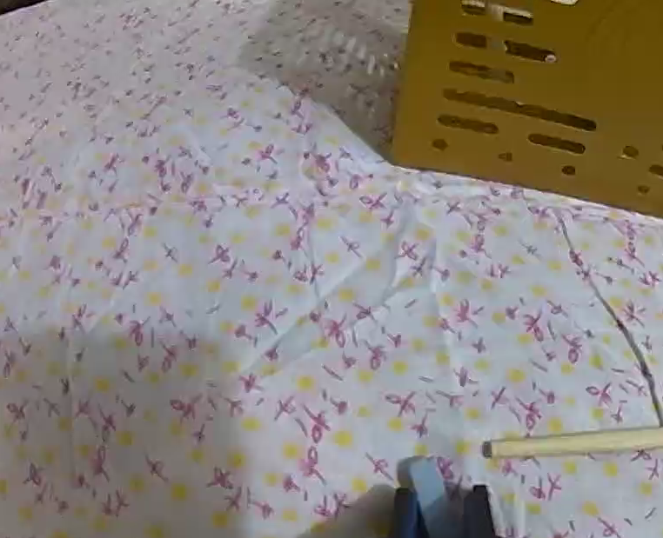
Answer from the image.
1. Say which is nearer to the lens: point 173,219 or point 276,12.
It's point 173,219.
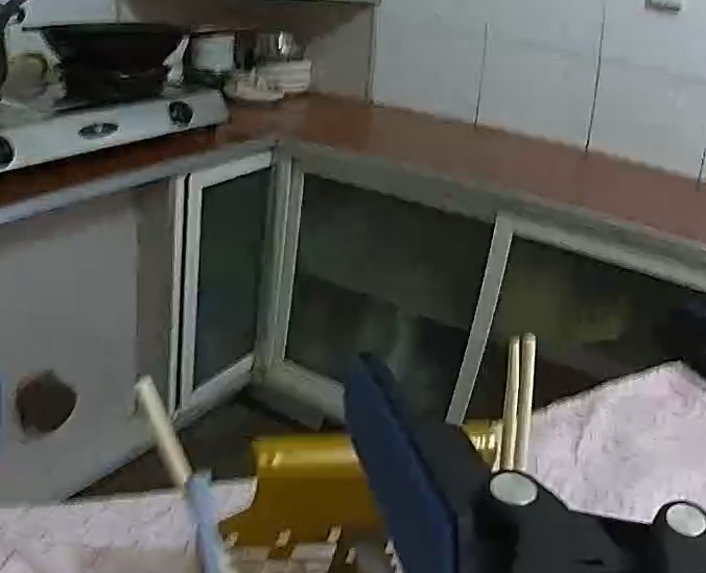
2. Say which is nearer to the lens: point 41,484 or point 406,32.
It's point 41,484.
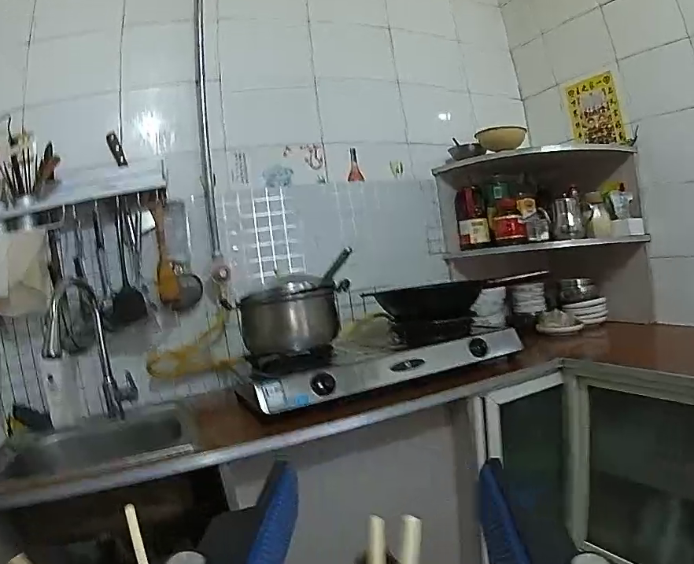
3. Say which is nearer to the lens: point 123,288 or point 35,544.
It's point 35,544.
